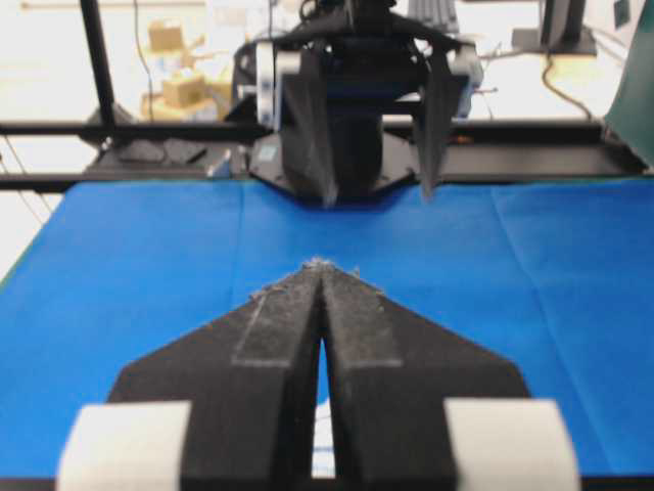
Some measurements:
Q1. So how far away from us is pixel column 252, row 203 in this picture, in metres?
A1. Pixel column 252, row 203 sits about 0.763 metres away.

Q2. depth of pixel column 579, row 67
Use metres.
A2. Roughly 1.263 metres.

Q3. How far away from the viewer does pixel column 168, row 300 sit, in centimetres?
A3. Maybe 61.5 centimetres.

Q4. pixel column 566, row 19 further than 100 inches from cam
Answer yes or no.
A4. No

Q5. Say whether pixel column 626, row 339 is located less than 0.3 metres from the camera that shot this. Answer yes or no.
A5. No

